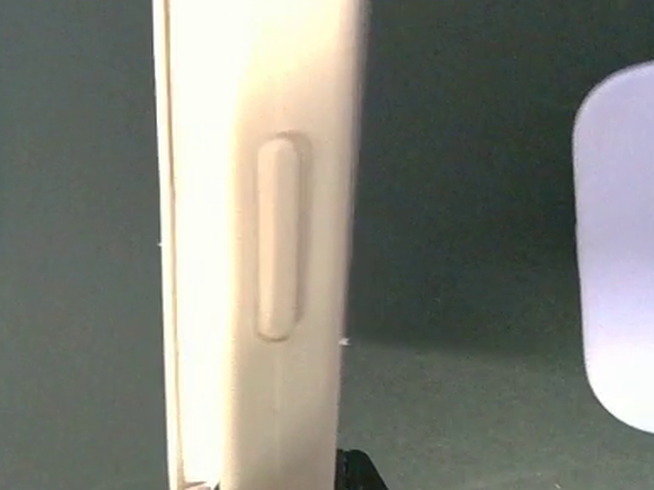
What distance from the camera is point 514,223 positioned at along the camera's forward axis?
16.3 cm

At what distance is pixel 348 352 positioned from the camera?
189 mm

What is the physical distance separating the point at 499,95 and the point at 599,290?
0.05 metres

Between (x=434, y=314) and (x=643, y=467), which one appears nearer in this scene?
(x=643, y=467)

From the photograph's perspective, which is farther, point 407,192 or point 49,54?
point 49,54

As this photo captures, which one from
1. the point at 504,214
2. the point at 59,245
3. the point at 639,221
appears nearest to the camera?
the point at 639,221

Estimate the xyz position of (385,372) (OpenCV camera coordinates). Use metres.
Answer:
(0.016, 0.035, 0.182)

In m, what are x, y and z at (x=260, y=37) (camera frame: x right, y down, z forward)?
(-0.005, -0.015, 0.048)

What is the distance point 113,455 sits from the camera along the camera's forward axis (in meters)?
0.25

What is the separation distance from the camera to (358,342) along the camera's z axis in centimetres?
18.7

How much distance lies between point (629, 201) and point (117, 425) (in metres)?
0.19

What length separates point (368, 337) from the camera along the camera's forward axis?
18.5cm

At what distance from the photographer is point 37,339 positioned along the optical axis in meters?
0.27

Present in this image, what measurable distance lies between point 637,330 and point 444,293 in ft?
0.15

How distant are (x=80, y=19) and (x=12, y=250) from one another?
104mm

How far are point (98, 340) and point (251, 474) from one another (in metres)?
0.21

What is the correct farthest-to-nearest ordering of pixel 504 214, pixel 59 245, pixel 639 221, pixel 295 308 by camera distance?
pixel 59 245 → pixel 504 214 → pixel 639 221 → pixel 295 308

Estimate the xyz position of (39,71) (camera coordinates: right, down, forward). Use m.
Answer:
(-0.119, -0.072, 0.266)

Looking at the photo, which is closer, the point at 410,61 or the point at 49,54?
the point at 410,61

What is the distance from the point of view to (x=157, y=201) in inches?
9.06

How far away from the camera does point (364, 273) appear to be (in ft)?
0.61

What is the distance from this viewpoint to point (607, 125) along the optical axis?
5.70 inches

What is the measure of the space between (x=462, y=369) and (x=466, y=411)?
0.01m
